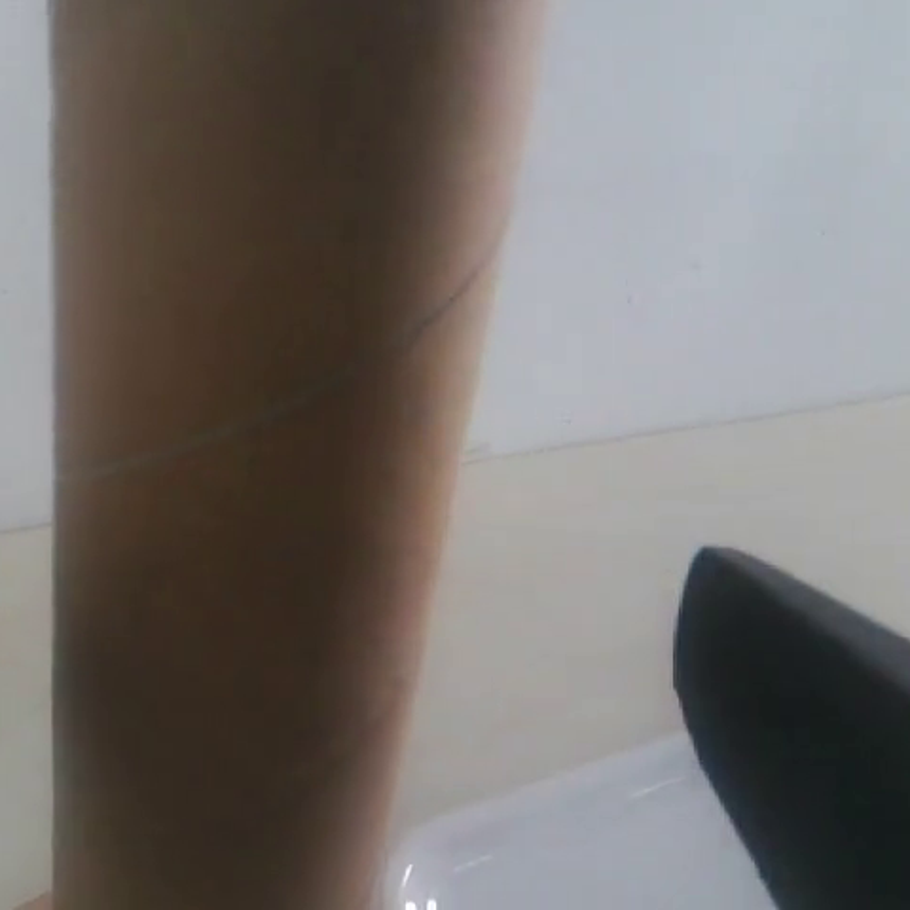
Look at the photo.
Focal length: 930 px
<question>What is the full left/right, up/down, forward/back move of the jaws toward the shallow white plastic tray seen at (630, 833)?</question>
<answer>The move is 0.090 metres to the right, 0.144 metres down and 0.118 metres forward.</answer>
